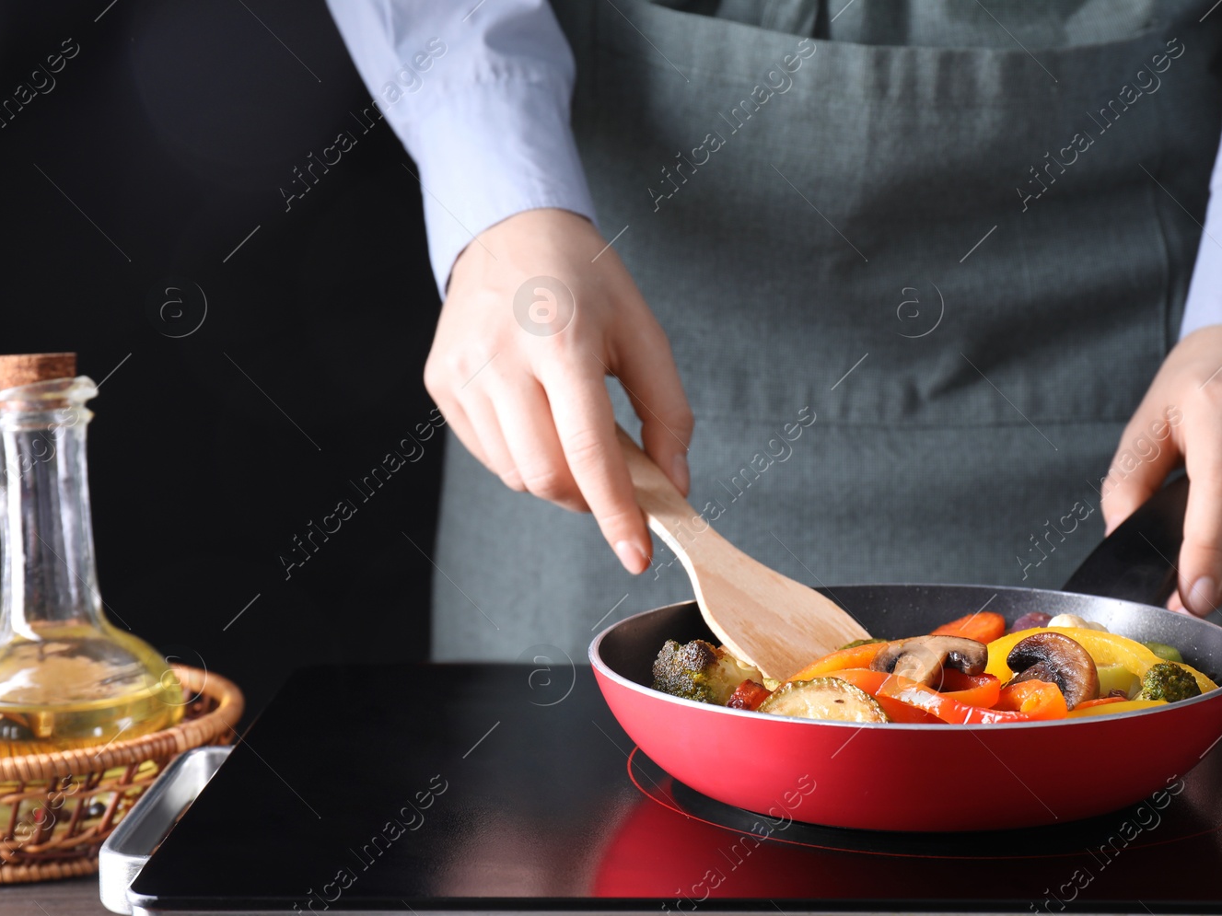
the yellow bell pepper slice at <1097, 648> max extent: 8.2 centimeters
